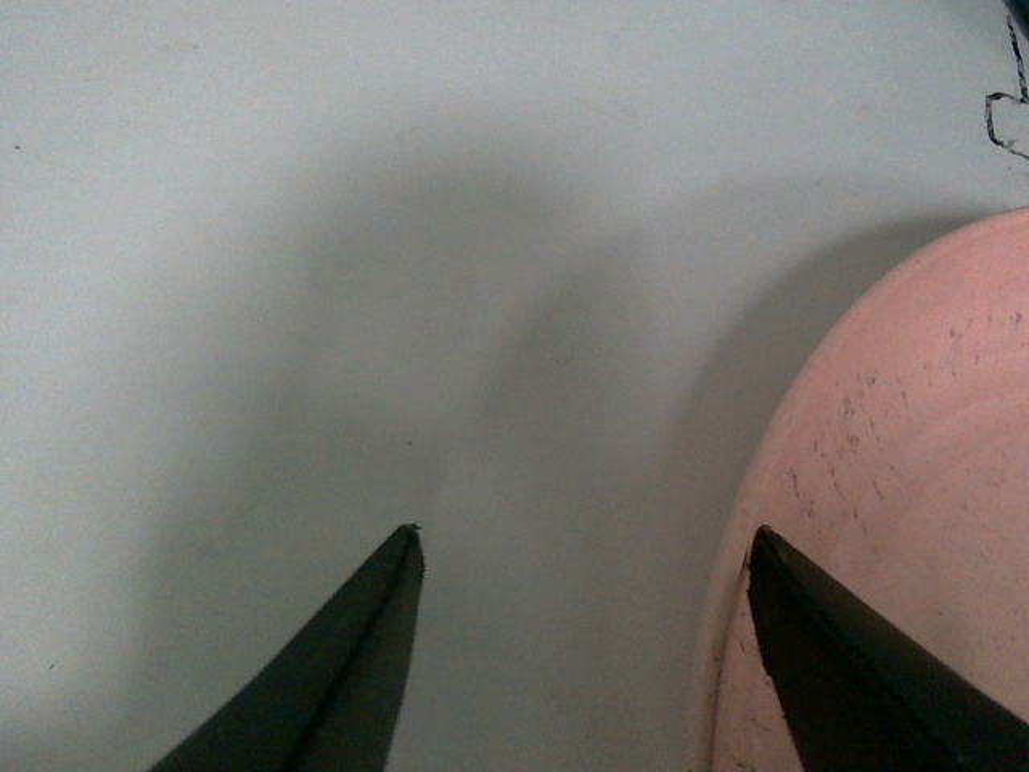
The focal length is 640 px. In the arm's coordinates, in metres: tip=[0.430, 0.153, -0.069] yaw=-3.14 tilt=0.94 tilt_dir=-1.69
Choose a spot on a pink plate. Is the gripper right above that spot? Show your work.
Pink plate: at (891, 465)
Going straight down, the gripper lands at: (547, 546)
Gap right in the image ≈ 0.071 m
Gap up in the image ≈ 0.019 m
Image right, in the arm's axes = (cos(yaw), sin(yaw)) = (cos(-3.14), sin(-3.14)) = (-1.000, -0.002)
Image up, in the arm's axes = (-sin(yaw), cos(yaw)) = (0.002, -1.000)
Move = gap right × image right + gap up × image up = 0.071 × (-1.000, -0.002) + 0.019 × (0.002, -1.000) = (-0.071, -0.019) m
New position = tip + move = (0.430, 0.153) + (-0.071, -0.019) = (0.359, 0.134) m
Length of the move = √((-0.071)² + (-0.019)²) = 0.073 m
Lined up (within 0.02 m)? 0.073 ≥ 0.02, so no
